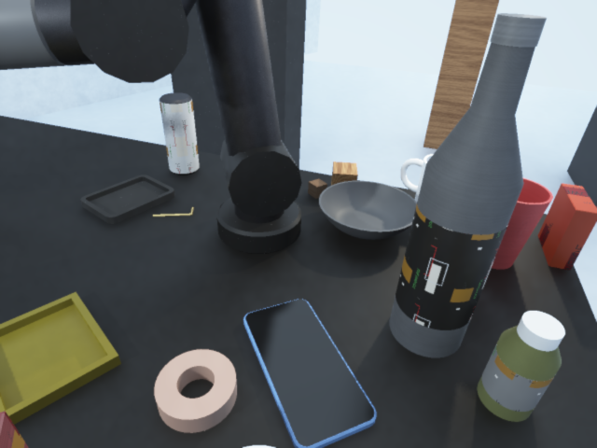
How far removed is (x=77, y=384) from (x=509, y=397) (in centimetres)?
37.3

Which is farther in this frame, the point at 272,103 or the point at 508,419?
the point at 272,103

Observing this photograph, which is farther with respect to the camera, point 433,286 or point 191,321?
point 191,321

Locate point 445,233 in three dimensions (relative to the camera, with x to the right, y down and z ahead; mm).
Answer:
(120, 8, 321)

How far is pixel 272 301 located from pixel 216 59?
10.64 inches

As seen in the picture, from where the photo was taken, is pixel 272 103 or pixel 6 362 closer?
pixel 6 362

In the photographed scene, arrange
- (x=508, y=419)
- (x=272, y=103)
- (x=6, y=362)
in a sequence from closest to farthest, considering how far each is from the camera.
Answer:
(x=508, y=419)
(x=6, y=362)
(x=272, y=103)

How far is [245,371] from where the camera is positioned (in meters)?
0.37

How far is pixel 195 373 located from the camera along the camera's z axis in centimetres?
35.9

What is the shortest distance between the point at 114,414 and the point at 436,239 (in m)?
0.31

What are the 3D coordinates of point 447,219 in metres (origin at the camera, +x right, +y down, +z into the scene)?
(0.119, -0.003, 0.315)

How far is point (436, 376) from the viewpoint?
0.38m

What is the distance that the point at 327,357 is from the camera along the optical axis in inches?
14.99

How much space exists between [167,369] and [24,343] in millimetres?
157

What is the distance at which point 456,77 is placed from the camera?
228.9 cm

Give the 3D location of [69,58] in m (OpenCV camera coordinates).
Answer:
(-0.204, -0.148, 0.351)

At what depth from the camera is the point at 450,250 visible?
326 millimetres

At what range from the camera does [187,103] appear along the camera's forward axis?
2.129ft

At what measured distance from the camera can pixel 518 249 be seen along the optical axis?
0.50 meters

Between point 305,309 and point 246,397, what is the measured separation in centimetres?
11.5

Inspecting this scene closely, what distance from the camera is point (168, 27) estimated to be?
0.33m

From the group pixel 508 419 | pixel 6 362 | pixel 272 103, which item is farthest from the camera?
pixel 272 103

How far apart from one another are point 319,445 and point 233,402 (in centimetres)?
8.1
